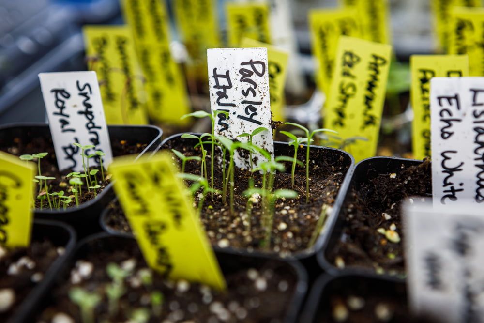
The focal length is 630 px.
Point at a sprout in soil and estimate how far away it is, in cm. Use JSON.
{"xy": [213, 133], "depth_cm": 20.6}
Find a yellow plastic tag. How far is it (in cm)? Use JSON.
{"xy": [165, 220], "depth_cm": 16.6}
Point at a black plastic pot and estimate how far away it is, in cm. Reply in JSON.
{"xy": [331, 218], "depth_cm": 18.1}
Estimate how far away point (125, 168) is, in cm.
16.2
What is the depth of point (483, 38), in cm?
24.4
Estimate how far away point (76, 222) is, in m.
0.187
